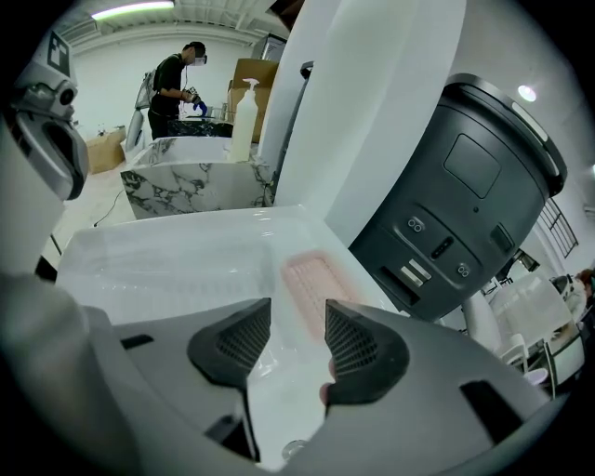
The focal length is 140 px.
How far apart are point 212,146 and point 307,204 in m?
0.662

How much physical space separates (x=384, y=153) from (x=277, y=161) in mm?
907

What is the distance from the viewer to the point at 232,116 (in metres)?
0.886

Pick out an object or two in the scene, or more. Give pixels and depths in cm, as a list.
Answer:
- pink tray (314,283): 19.9 cm

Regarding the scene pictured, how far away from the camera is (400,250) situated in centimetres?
41.7

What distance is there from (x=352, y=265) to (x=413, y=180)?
357 millimetres

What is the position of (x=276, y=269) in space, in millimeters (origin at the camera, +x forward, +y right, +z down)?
(207, -31, 54)

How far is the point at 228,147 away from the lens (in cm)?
62.1

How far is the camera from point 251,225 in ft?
0.770

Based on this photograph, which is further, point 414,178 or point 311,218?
point 414,178

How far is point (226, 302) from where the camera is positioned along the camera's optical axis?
0.574 ft

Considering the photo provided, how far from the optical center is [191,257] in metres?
0.170

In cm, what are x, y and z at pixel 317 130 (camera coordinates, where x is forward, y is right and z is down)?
(24.8, 4.2, -21.1)

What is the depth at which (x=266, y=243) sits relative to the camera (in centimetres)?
22.7

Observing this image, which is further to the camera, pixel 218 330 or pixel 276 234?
pixel 276 234

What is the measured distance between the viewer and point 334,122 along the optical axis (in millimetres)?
212

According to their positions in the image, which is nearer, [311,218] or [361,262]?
[311,218]

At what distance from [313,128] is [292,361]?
0.395 metres
